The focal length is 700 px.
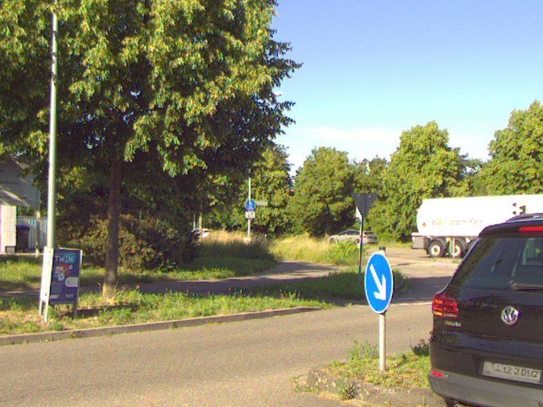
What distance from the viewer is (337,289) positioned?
761 inches

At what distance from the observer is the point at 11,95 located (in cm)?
1200

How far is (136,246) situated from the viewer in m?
21.5

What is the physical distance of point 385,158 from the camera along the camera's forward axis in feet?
269

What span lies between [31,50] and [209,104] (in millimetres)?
3332

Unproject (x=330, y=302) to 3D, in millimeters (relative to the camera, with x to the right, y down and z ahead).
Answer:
(1295, 2194, 16402)

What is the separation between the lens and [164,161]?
12898 mm

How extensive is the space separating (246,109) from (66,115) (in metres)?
3.50

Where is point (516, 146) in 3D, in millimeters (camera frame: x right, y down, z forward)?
(21129, -4811, 65105)

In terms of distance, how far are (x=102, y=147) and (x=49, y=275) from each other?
298 cm

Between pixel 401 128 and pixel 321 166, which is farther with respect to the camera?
pixel 321 166

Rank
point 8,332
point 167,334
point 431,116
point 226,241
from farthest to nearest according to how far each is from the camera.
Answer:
point 431,116 → point 226,241 → point 167,334 → point 8,332

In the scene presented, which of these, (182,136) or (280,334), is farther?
(182,136)

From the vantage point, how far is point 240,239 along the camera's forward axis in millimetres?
34608

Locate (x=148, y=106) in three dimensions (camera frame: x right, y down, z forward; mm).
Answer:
(-2334, -1744, 13098)

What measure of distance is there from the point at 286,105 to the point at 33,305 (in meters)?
6.19

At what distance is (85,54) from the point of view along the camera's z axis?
11631 mm

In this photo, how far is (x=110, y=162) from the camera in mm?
13926

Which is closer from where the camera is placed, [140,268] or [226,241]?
[140,268]

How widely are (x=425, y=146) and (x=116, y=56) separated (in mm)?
63657

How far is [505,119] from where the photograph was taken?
67272 mm

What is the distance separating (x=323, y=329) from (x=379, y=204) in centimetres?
6920

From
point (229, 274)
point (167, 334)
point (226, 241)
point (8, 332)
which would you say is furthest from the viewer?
point (226, 241)
